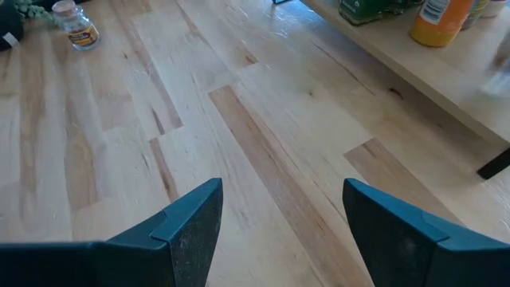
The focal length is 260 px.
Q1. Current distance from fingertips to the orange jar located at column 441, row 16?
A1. 11 inches.

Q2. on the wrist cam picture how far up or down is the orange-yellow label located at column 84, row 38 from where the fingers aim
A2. Up by 3 inches.

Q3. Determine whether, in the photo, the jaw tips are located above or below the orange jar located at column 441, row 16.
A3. Below.

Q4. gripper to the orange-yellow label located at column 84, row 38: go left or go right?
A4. Left.

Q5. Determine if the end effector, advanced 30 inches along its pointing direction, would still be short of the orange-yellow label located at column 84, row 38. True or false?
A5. False.

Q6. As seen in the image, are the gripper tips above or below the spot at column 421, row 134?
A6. Below.

